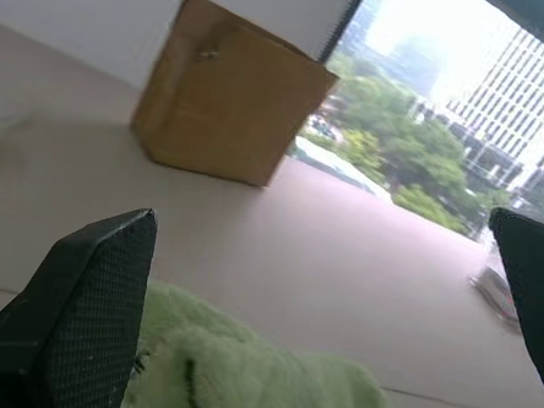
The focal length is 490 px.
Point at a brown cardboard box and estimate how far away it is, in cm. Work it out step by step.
Position in the image: (230, 93)
Edges: (155, 66), (292, 139)
Size in the image = sqrt((292 - 155)**2 + (139 - 66)**2) = 155 px
Real size ~ 14.6 cm
Depth = focal length * real size / size in the image = 490 * 14.6 / 155 = 46.2 cm
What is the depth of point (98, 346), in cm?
7.2
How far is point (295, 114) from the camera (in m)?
0.467
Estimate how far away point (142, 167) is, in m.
0.424
